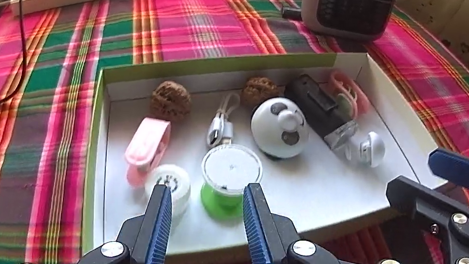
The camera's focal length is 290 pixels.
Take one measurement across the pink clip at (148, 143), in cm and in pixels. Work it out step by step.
Physical span ≈ 4.7 cm
Edge pixels: (128, 181), (162, 120)
Span in pixels = sqrt((162 - 128)^2 + (181 - 120)^2) = 70 px
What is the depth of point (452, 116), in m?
0.24
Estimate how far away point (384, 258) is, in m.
0.15
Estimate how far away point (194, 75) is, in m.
0.23
